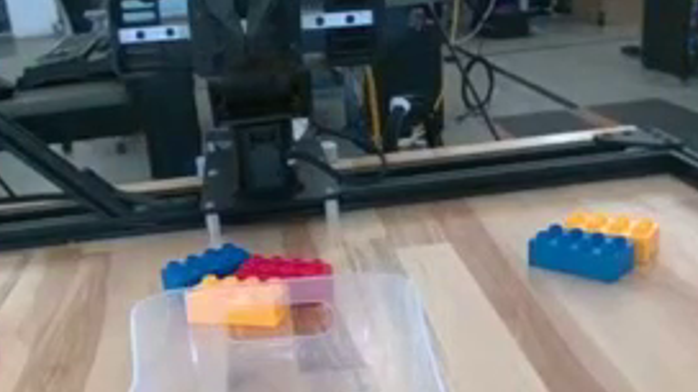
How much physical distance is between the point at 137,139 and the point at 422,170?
0.54 metres

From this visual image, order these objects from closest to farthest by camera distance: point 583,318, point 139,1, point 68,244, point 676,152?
point 583,318 < point 139,1 < point 68,244 < point 676,152

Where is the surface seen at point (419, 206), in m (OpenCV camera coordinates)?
(0.061, 0.011, 0.754)

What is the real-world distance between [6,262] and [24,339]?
0.557 feet

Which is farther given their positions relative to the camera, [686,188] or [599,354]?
[686,188]

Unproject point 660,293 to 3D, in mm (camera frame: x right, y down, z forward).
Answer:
(200, 65, 558)

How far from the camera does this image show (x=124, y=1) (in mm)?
571

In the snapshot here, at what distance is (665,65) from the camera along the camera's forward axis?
541.4cm

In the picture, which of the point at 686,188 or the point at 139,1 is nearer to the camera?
the point at 139,1

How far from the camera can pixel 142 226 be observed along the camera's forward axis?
0.74 m

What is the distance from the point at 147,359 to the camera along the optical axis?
394 millimetres

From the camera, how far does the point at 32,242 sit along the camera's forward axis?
73.3 cm

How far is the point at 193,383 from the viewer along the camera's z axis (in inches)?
17.26

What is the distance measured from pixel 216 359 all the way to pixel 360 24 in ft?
0.89

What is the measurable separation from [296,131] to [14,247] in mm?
286

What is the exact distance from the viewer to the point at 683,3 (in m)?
5.22

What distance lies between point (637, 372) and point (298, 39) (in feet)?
0.98

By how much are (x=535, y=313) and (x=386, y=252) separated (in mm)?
152

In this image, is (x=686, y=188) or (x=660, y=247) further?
(x=686, y=188)

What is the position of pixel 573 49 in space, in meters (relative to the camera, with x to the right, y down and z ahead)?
(1.449, -0.938, 5.770)

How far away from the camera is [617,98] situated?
4.88m

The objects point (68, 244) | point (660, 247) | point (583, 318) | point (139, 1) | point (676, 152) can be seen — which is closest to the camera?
point (583, 318)

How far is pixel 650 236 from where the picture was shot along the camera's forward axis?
1.997 ft
